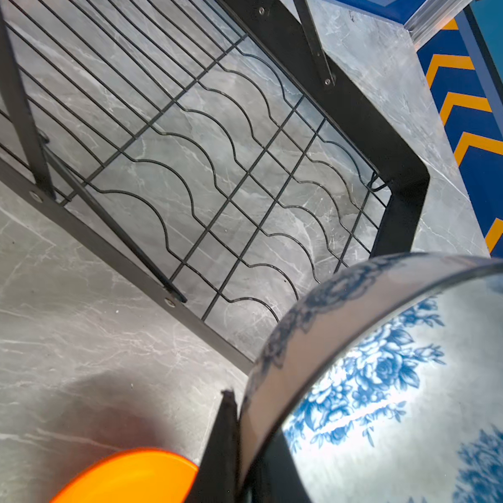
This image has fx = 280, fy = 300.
Compared with the fingertips, the dish rack located at (174,123) sits off to the side by 6.4 cm to the left.
To reach the plain orange bowl located at (141,474), the hand has to go left.
To reach the white-blue floral bowl located at (406,400), the hand has to go right.
Projected onto the approach axis, the distance from the fingertips to the white-blue floral bowl located at (406,400) comes to 1.4 cm.
Moving straight along its axis, the tool tip reaches the level of the plain orange bowl located at (141,474) after 3.3 cm.
In the gripper's forward direction, the gap from the tips to the dish rack located at (174,123) measures 22.5 cm.
To line up on the dish rack located at (174,123), the camera view shows the gripper should go up.
